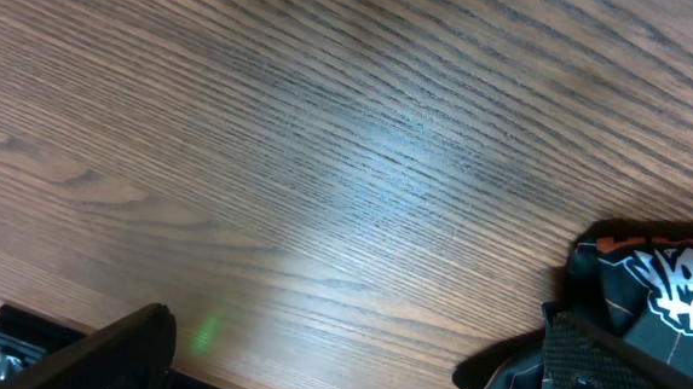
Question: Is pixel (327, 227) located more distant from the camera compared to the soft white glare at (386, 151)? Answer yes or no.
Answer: Yes

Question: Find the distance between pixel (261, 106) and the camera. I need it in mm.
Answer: 143 mm

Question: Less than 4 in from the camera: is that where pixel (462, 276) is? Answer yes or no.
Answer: No

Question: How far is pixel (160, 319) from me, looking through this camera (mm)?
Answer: 92 mm

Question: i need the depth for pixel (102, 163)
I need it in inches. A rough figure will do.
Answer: 7 in

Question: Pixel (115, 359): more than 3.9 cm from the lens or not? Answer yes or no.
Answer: Yes

